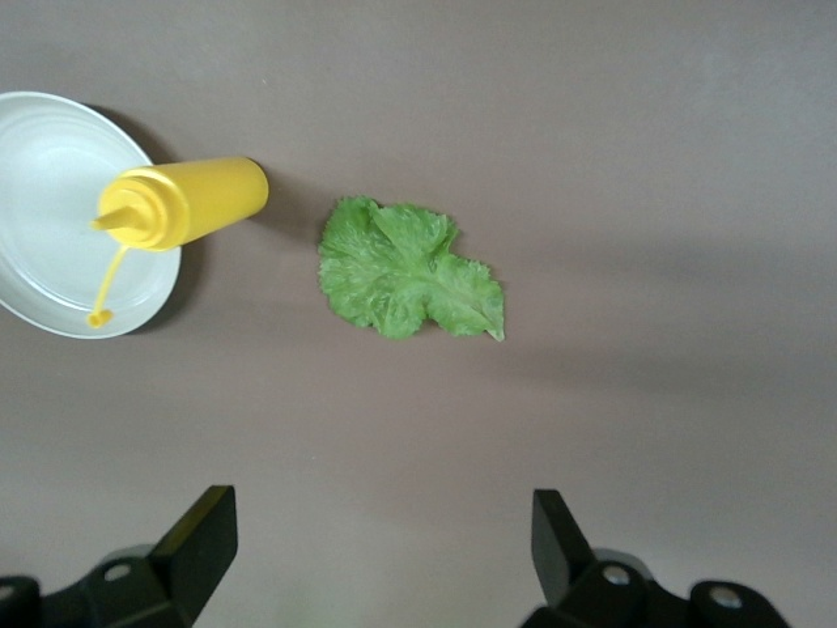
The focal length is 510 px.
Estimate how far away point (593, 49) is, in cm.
35.7
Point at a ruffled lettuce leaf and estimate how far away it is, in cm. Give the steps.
Pixel: (407, 271)
Opposite edges: (319, 267), (489, 269)
Span in pixels = sqrt((489 - 319)**2 + (269 - 267)**2) = 170 px
Real span ~ 14.2 cm
Distance = focal length * real span / span in pixels = 510 * 14.2 / 170 = 42.6 cm
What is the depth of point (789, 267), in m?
0.398
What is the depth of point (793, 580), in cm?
49.9
